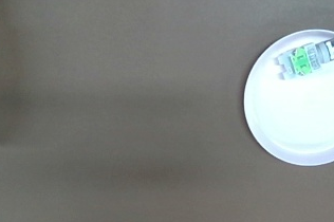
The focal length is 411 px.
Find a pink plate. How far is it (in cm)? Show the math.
Pixel: (312, 123)
Opposite edges: (312, 29), (312, 165)
Span in pixels = 165 - 29 = 136 px
True span ≈ 18.4 cm
Distance = focal length · true span / span in pixels = 411 · 18.4 / 136 = 55.6 cm
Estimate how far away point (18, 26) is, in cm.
54.3
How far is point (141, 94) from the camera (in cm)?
56.8
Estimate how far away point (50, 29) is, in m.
0.55
